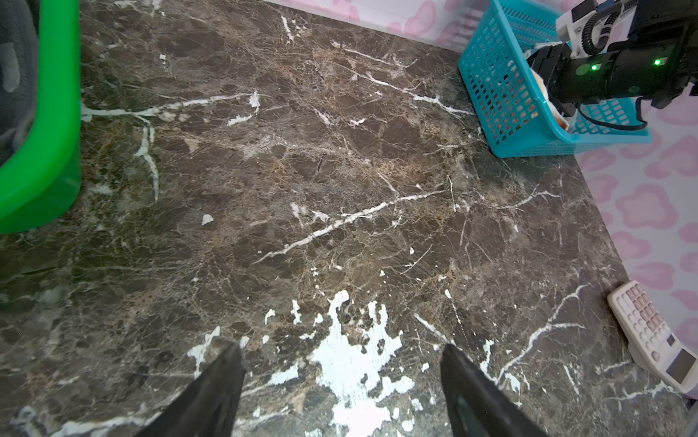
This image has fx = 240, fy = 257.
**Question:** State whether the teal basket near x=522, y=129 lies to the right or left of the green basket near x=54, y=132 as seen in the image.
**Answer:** right

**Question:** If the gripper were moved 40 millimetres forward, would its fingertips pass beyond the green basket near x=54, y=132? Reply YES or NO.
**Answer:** NO

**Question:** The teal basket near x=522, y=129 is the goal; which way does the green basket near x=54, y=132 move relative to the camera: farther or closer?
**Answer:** farther

